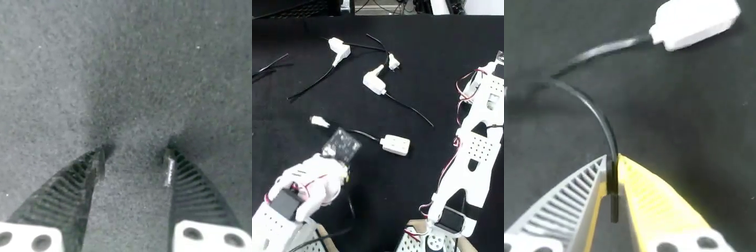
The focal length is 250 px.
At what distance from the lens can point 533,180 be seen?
0.182m

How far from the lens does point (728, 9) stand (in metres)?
0.175

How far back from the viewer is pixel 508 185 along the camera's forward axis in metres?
0.183

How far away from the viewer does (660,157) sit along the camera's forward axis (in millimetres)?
180

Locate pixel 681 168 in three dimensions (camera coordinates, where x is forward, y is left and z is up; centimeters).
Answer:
(17.8, -3.6, -3.0)

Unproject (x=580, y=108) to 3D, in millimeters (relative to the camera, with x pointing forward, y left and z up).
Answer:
(192, 38, 14)

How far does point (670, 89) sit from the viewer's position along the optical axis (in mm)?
191

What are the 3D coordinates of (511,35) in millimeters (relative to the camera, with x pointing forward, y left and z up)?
(210, 100, 77)

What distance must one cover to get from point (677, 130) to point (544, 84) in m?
0.110

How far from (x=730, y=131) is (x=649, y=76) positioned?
0.072m

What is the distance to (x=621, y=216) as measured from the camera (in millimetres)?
172

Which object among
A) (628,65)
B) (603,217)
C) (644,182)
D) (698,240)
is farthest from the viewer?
(628,65)

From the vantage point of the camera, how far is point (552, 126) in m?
0.191

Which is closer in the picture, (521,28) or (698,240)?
(698,240)

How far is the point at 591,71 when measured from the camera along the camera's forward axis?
198 mm

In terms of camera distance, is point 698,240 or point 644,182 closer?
point 698,240

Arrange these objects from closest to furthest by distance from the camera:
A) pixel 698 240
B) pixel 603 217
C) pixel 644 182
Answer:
pixel 698 240
pixel 644 182
pixel 603 217

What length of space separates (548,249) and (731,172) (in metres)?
0.140

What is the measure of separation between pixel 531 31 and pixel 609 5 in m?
0.069

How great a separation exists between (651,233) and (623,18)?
6.93 inches

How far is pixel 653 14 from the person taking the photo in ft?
0.671

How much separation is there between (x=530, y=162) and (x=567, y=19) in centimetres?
12.1

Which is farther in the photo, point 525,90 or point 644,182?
point 525,90
